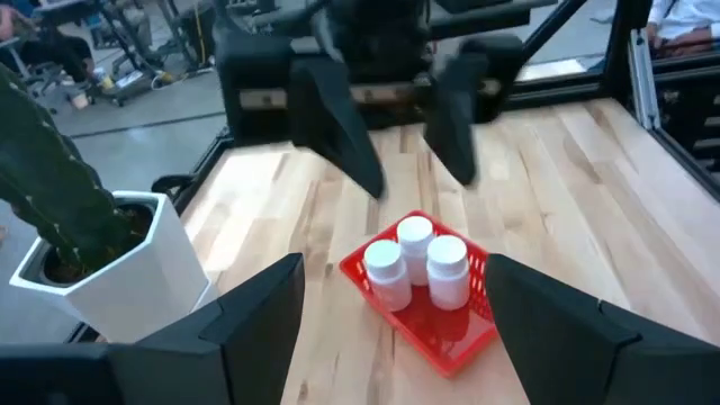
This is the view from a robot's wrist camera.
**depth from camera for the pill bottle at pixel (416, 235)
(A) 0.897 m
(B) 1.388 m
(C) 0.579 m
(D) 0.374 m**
(D)

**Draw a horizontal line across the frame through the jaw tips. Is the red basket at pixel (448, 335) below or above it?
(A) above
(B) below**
(B)

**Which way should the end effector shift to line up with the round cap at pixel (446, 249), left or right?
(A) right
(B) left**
(A)

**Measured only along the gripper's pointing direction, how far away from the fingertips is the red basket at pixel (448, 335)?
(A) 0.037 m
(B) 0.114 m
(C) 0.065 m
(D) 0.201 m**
(D)

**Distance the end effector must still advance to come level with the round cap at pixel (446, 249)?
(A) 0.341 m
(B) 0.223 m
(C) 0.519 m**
(B)

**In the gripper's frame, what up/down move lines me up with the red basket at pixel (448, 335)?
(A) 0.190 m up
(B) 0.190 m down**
(B)

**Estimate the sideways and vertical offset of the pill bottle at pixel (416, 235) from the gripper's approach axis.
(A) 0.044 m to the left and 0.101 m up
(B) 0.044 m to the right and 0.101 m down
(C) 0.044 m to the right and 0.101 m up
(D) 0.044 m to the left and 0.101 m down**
(B)

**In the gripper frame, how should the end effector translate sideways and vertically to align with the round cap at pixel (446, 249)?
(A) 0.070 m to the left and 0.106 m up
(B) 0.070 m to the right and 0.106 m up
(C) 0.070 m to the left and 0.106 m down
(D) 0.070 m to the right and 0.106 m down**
(D)

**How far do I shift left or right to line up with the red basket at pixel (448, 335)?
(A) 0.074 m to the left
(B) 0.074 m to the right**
(B)

